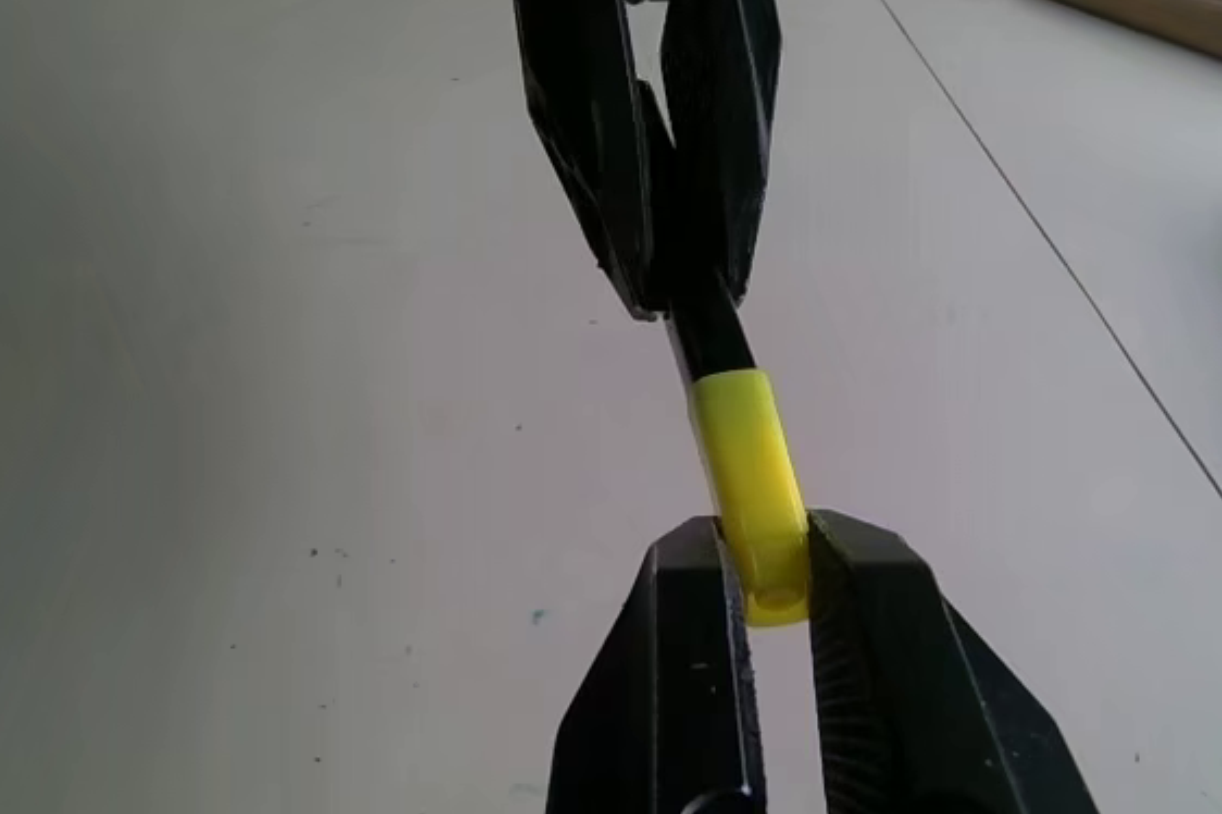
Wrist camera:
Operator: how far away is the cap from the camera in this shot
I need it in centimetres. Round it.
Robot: 10
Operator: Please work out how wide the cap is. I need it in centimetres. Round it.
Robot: 1
